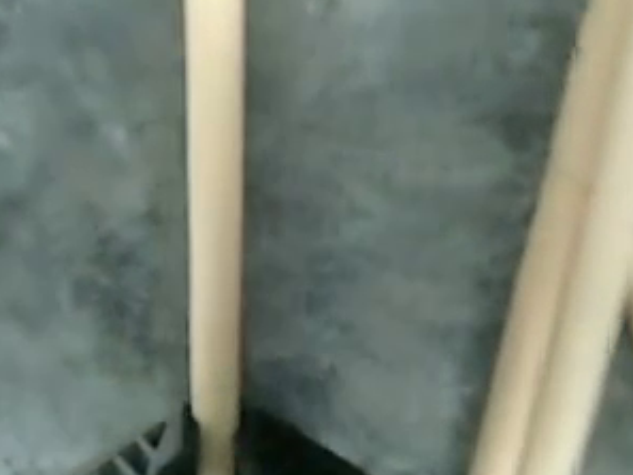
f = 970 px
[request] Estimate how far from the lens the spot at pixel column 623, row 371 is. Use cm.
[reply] 12.2
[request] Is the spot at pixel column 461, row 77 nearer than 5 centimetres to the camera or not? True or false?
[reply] false
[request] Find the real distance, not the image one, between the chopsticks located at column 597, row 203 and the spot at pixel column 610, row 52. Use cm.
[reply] 1.6
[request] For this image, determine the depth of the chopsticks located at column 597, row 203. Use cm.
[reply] 11.0
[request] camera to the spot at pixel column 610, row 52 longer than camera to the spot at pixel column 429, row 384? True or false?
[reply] false
